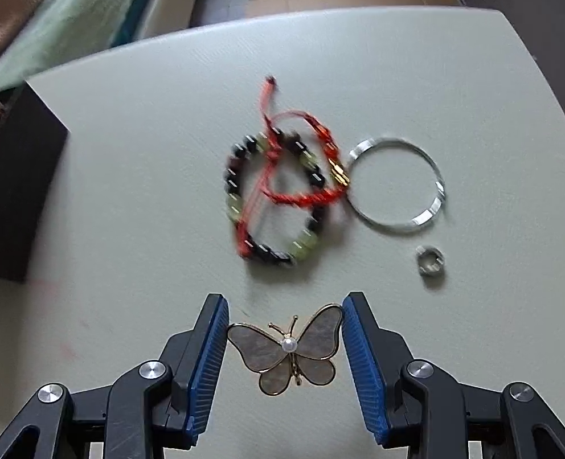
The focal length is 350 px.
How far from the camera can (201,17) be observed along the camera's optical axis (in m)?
0.943

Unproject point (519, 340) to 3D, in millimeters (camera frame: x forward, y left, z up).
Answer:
(130, -110, -53)

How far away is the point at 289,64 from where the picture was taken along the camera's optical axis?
208 mm

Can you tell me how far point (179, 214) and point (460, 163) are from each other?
15.2 centimetres

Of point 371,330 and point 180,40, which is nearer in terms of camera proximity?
point 371,330

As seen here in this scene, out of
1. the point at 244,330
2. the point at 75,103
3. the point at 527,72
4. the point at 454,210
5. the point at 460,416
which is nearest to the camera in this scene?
the point at 460,416

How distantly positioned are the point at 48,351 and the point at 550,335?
0.866ft

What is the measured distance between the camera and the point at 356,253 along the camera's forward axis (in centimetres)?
16.0

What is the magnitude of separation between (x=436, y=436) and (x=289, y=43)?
234 millimetres

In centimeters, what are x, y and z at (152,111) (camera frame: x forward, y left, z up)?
(21.0, 8.5, 7.7)

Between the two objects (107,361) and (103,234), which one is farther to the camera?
(103,234)

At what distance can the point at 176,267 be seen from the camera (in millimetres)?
170

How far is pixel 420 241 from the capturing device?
15.7 centimetres

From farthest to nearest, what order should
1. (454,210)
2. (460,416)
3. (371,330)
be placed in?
(454,210) → (371,330) → (460,416)

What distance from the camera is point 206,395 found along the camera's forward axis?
3.06 inches

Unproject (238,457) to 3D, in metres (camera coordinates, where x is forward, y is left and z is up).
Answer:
(0.132, 0.019, -0.102)

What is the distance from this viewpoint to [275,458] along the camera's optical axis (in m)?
0.130

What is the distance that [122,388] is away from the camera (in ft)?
0.221

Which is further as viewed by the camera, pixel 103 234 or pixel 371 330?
pixel 103 234

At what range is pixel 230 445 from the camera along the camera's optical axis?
0.134 meters

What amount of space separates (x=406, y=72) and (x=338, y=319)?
0.161 m

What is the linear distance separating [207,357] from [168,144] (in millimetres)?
148

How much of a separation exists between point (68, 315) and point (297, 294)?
12.9cm
